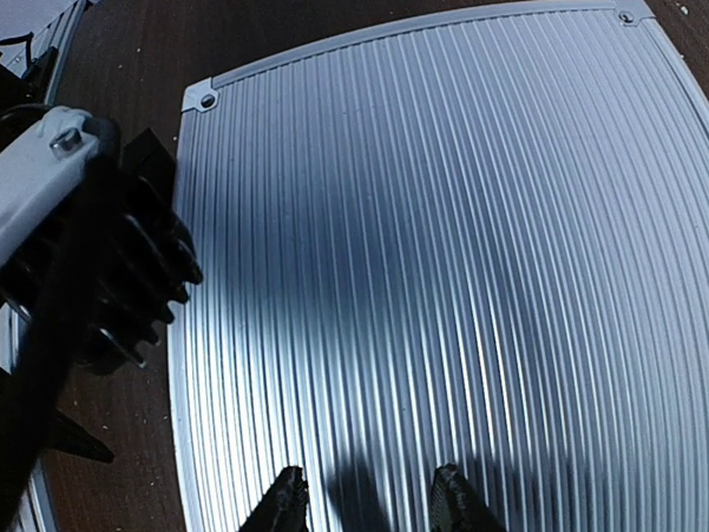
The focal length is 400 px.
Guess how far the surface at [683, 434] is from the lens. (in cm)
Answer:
~7.6 cm.
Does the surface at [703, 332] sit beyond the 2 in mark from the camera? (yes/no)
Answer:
Yes.
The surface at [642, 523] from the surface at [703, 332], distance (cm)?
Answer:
~5.6 cm.
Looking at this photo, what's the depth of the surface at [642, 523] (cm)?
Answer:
~7.3 cm.
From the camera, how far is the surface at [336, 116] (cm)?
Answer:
~12.7 cm.
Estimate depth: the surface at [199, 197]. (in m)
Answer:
~0.133 m.
